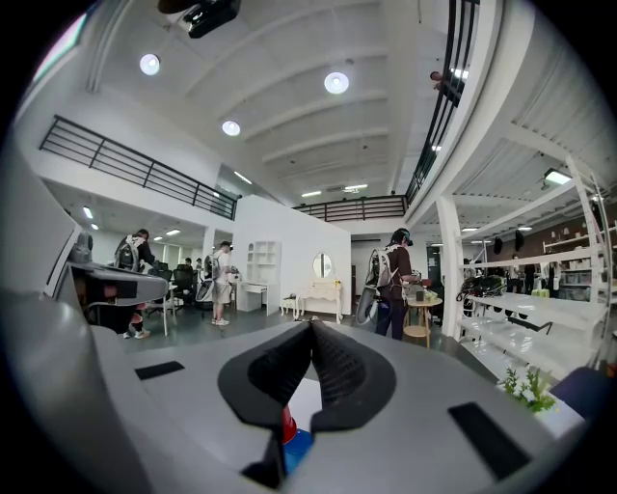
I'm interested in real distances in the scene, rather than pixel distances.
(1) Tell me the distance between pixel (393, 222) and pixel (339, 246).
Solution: 2.5 m.
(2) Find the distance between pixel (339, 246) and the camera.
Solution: 3.6 m.
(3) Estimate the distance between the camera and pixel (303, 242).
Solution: 3.9 m.
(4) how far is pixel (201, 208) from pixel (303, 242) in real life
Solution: 3.4 m.
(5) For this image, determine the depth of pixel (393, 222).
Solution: 4.6 m.
